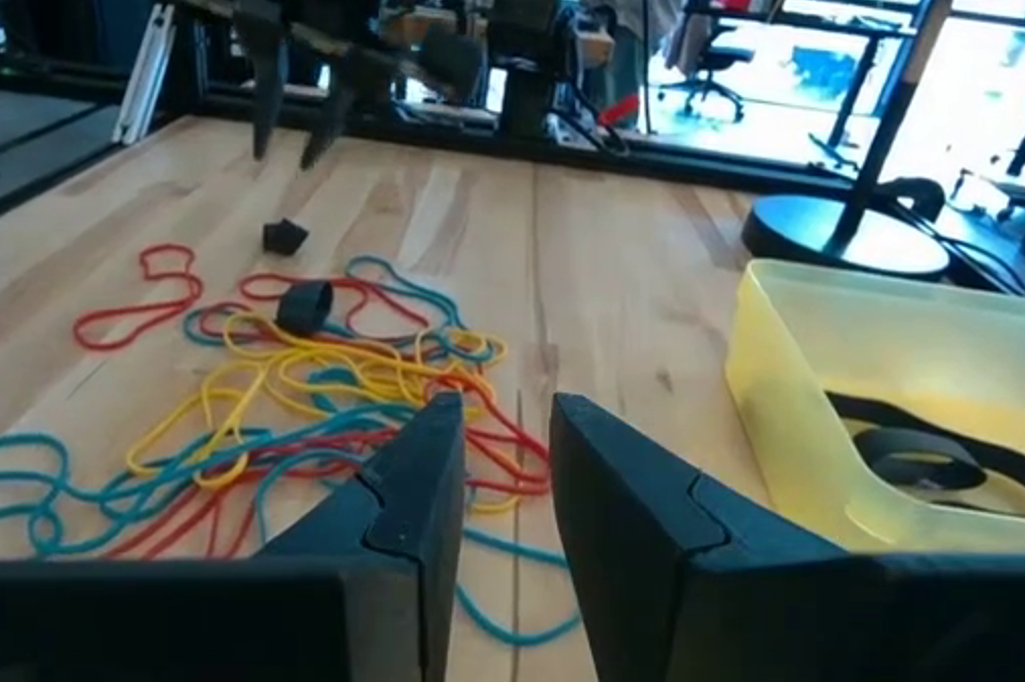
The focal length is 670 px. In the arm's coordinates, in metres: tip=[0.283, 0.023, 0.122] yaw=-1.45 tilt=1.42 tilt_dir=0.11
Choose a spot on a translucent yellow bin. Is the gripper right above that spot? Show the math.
Translucent yellow bin: at (989, 361)
Where the gripper would land: below the picture
Gap right in the picture ≈ 0.309 m
Gap up in the picture ≈ 0.232 m
Picture right, in the arm's axes = (cos(yaw), sin(yaw)) = (cos(-1.45), sin(-1.45)) = (0.121, -0.993)
Picture up, in the arm's axes = (-sin(yaw), cos(yaw)) = (0.993, 0.121)
Move = gap right * picture right + gap up * picture up = 0.309 * (0.121, -0.993) + 0.232 * (0.993, 0.121) = (0.268, -0.279) m
Target = tip + move = (0.283, 0.023) + (0.268, -0.279) = (0.551, -0.256) m
Distance to move = sqrt(0.268^2 + (-0.279)^2) = 0.387 m
Lined up (within 0.02 m)? 0.387 >= 0.02, so no
